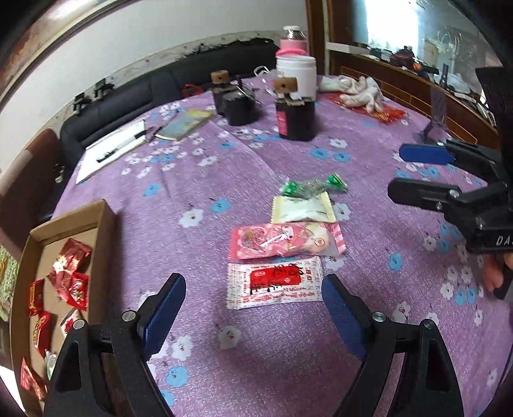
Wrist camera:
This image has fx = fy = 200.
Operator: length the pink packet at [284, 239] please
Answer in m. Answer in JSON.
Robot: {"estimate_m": 0.095}
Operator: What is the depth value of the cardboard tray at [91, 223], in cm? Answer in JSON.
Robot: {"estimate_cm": 19.6}
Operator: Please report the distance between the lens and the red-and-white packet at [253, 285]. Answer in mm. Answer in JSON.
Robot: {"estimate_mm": 141}
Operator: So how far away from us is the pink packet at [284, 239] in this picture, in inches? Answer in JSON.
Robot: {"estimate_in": 6.1}
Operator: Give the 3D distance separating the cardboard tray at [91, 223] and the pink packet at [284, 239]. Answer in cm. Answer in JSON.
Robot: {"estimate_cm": 24.2}
